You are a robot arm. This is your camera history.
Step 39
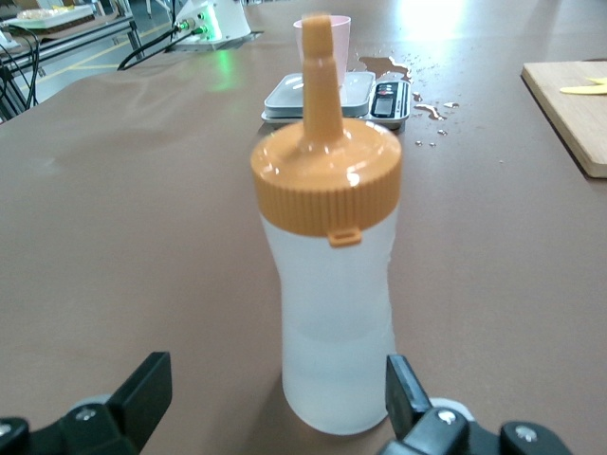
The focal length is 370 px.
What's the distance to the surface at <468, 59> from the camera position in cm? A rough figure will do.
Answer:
The surface at <468, 59> lies at roughly 69 centimetres from the camera.
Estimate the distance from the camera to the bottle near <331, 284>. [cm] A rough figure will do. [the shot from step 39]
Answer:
The z-distance from the camera to the bottle near <331, 284> is 13 centimetres.
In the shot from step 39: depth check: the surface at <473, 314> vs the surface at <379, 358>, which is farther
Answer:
As for the surface at <473, 314> and the surface at <379, 358>, the farther away is the surface at <473, 314>.
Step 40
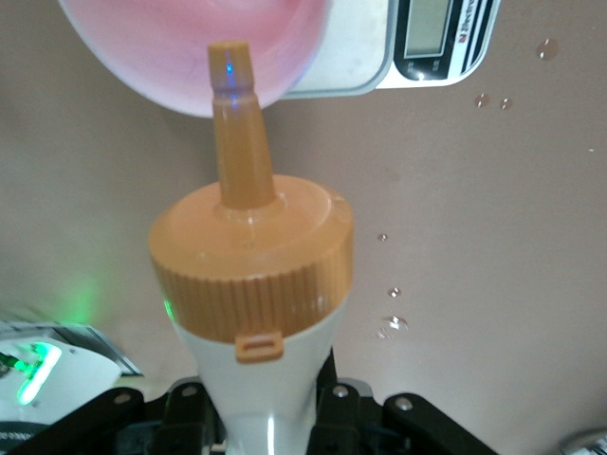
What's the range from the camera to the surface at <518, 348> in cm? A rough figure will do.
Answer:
The surface at <518, 348> appears at a camera distance of 50 centimetres.
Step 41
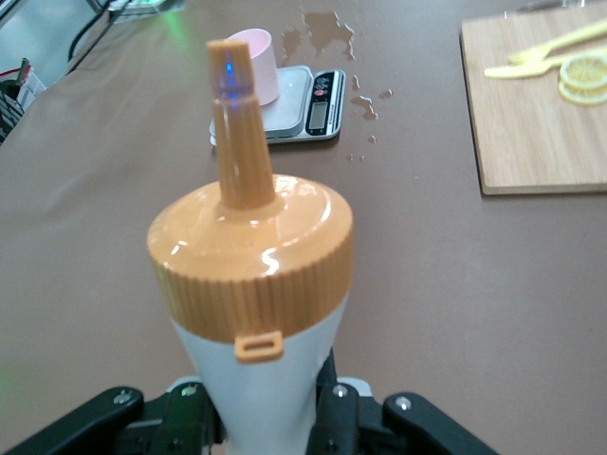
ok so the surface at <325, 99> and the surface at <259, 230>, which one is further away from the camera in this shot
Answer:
Out of the surface at <325, 99> and the surface at <259, 230>, the one further from the camera is the surface at <325, 99>.
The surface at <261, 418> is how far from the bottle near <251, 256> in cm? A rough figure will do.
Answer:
The segment joining the bottle near <251, 256> and the surface at <261, 418> has a length of 5 centimetres.
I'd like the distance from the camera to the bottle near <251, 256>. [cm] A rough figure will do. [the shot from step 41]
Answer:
From where the picture was taken, the bottle near <251, 256> is about 8 centimetres away.
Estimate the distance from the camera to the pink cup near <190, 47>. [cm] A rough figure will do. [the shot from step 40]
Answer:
Relative to the camera, the pink cup near <190, 47> sits at a depth of 16 centimetres.
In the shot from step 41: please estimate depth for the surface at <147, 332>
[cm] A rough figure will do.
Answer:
The range from the camera to the surface at <147, 332> is 44 centimetres.
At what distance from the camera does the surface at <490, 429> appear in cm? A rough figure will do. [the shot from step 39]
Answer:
Along the camera's viewing axis, the surface at <490, 429> is 20 centimetres out.
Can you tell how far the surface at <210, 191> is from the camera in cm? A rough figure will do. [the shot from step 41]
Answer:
The camera is separated from the surface at <210, 191> by 10 centimetres.
